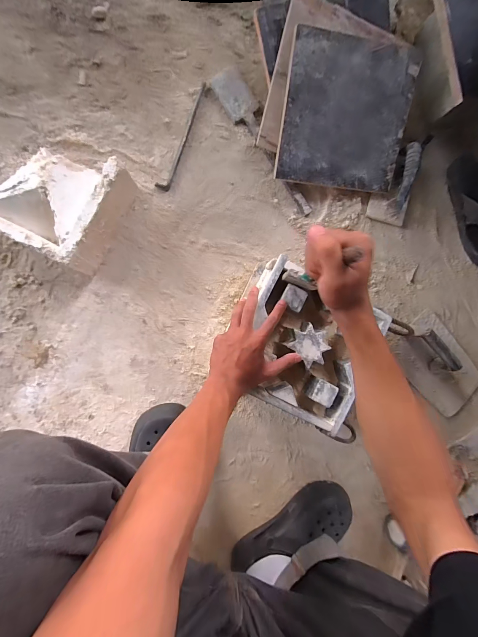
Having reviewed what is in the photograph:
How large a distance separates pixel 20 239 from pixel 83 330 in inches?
7.35

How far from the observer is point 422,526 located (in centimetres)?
29.3

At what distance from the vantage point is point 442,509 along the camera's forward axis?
28.9 centimetres

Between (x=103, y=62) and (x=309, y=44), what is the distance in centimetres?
39.8

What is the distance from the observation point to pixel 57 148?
558 mm

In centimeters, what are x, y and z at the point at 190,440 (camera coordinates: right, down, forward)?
(-4.4, 11.1, 25.5)

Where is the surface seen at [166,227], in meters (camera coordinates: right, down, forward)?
(-0.148, -0.185, 0.574)

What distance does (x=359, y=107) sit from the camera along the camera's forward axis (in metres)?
0.541

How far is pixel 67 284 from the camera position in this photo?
0.555m

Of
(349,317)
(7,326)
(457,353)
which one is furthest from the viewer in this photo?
(457,353)

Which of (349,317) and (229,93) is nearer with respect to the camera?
(349,317)

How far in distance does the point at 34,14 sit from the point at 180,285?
23.31 inches

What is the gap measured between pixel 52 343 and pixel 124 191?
32.2 cm

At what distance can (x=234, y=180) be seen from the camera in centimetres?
58.4

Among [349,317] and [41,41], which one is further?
[41,41]

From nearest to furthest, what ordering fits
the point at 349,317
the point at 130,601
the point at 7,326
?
the point at 130,601
the point at 349,317
the point at 7,326

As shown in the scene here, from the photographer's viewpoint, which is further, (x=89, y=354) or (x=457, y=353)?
(x=457, y=353)

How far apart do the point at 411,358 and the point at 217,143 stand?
0.625 meters

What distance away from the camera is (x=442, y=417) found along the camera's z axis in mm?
659

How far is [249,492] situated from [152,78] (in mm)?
874

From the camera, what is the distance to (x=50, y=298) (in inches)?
21.70

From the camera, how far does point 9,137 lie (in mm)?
544

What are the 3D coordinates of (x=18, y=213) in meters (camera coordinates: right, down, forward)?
(-0.370, -0.177, 0.473)
